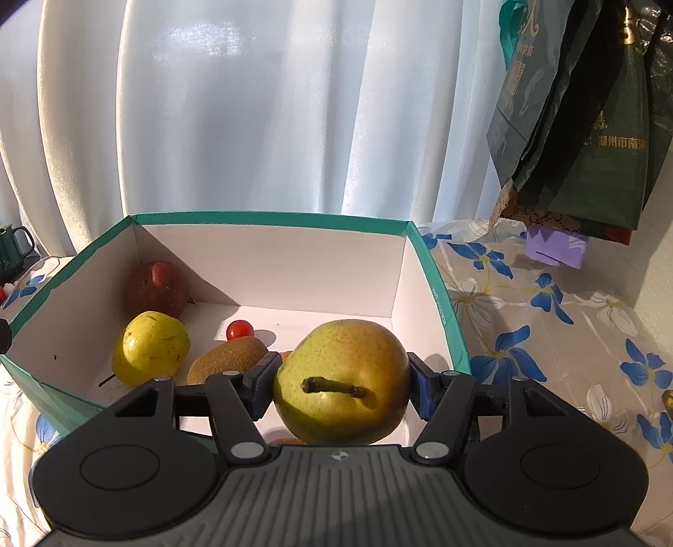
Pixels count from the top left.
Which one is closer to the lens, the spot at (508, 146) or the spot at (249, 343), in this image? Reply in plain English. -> The spot at (249, 343) sits closer.
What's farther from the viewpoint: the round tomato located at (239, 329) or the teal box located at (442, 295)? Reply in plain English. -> The round tomato is the farther one.
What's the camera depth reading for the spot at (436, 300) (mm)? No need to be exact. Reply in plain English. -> Looks like 189 mm.
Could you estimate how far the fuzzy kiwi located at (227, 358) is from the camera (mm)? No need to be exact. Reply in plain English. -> I'd say 218 mm.
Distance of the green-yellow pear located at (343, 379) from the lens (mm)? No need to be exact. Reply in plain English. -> Somewhere near 99 mm.
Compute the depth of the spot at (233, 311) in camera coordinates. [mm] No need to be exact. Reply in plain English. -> Close to 318 mm.
